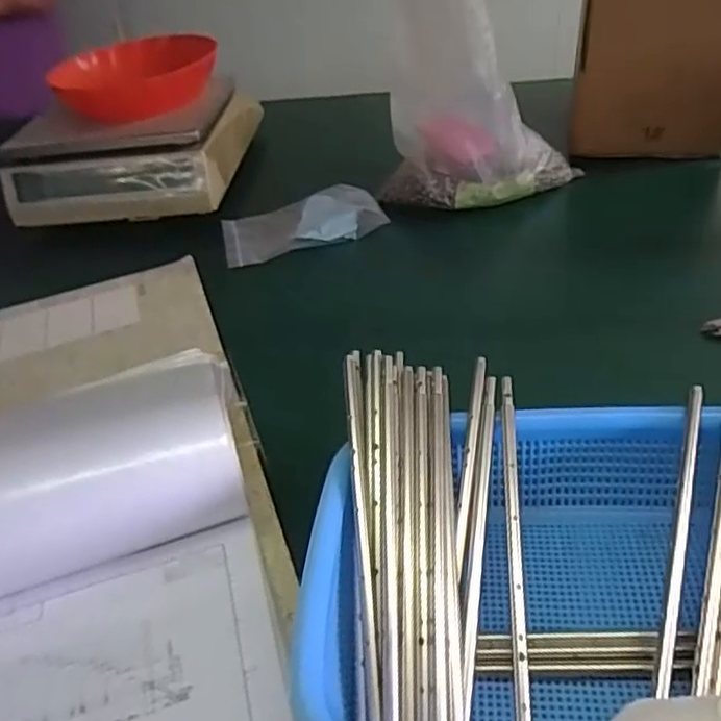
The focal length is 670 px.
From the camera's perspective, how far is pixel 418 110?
736 mm

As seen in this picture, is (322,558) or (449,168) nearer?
(322,558)

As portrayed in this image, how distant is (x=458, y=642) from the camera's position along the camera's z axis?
13.00 inches

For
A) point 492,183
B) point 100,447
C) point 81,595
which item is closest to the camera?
point 81,595

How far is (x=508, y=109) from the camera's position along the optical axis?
692 mm

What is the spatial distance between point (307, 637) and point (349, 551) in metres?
0.061

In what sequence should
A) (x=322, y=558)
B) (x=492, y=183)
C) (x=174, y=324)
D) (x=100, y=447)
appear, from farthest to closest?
(x=492, y=183), (x=174, y=324), (x=100, y=447), (x=322, y=558)

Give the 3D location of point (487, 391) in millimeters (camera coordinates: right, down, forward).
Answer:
(77, 19, 406)

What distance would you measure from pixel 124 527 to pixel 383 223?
1.468 feet

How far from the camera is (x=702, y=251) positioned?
767 mm

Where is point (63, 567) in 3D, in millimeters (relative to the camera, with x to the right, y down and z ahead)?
(-182, 127, 412)

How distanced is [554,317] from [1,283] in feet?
2.519

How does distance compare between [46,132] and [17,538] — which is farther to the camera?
[46,132]

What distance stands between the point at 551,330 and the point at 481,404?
389 millimetres

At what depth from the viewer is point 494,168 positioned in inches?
28.17

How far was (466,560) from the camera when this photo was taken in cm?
35.7

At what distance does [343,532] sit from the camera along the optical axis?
36.2cm

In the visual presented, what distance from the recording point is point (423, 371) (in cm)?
41.2

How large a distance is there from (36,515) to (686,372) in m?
0.655

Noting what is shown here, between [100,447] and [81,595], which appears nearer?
[81,595]

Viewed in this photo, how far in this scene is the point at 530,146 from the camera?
72.3 centimetres

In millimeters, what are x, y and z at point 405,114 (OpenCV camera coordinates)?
(51, -276, 752)

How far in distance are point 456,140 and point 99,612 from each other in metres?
0.556
